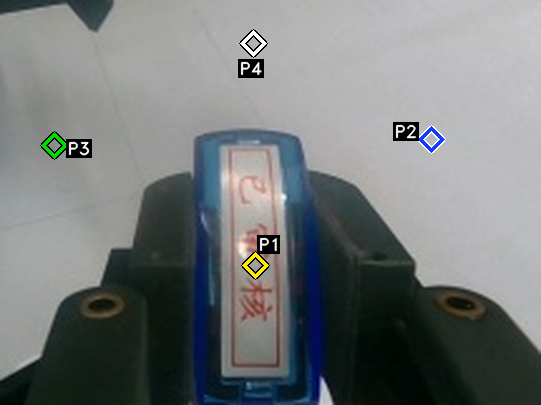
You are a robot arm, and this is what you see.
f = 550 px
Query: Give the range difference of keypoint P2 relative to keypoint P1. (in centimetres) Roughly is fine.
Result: approximately 29 cm
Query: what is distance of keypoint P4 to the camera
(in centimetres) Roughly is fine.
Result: approximately 45 cm
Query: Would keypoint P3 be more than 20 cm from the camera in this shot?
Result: yes
